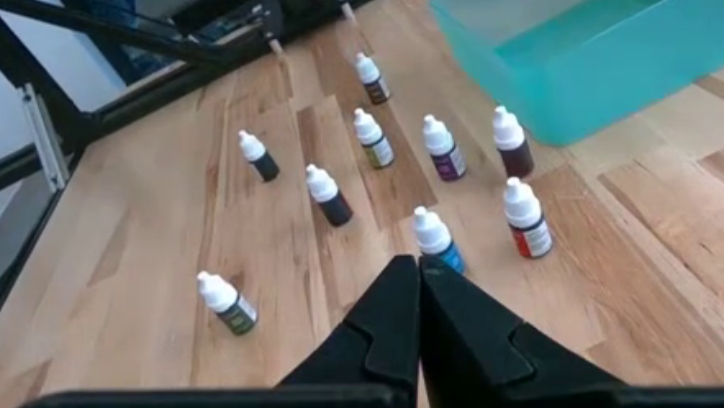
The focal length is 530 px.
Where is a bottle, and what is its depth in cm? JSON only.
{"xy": [225, 300], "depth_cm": 31.9}
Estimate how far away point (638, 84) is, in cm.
32.3
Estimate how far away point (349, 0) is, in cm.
72.6
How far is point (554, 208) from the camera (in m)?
0.31
